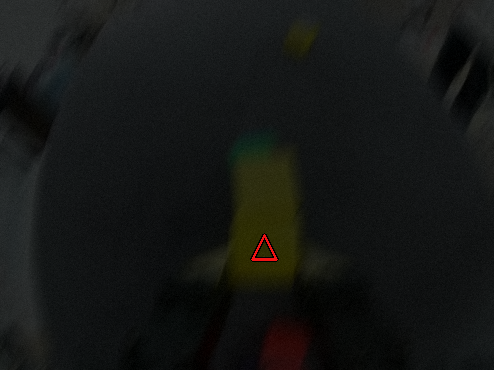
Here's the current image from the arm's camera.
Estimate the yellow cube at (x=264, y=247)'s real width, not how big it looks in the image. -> 32 millimetres
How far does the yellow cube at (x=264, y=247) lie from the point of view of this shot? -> 97 millimetres
